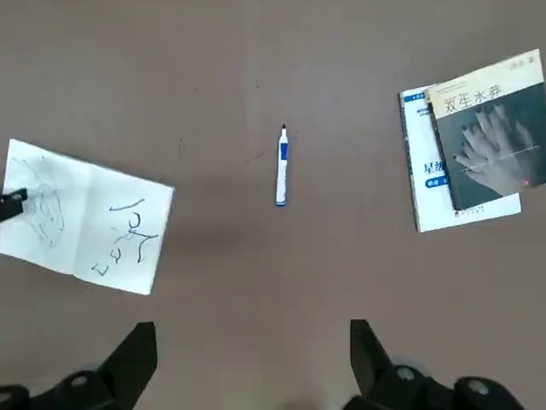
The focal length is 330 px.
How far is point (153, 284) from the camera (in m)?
0.61
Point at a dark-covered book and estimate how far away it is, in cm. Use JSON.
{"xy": [490, 141], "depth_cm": 52.3}
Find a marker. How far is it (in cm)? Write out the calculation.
Pixel: (281, 166)
Edges: (281, 206), (284, 125)
Size in the image = √((284 − 281)² + (206 − 125)²) = 81 px
Physical size ≈ 13.6 cm
Depth = focal length × physical size / size in the image = 330 × 13.6 / 81 = 55.4 cm
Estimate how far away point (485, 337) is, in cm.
62.0
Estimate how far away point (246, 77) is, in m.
0.54
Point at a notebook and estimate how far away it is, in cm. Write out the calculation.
Pixel: (86, 218)
Edges: (22, 202), (161, 244)
Size in the image = √((161 − 22)² + (244 − 202)²) = 145 px
Physical size ≈ 25.4 cm
Depth = focal length × physical size / size in the image = 330 × 25.4 / 145 = 57.8 cm
